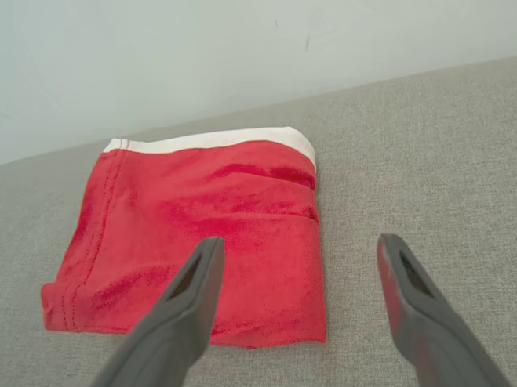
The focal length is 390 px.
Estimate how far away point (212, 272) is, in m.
0.10
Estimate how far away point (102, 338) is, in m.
0.25
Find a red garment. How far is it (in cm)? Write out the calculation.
Pixel: (184, 189)
Edges: (67, 251), (318, 233)
Size in pixels = sqrt((318 - 67)^2 + (251 - 233)^2) = 252 px
True size: about 15.3 cm
Depth = focal length * true size / size in pixels = 390 * 15.3 / 252 = 23.7 cm
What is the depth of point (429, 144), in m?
0.29
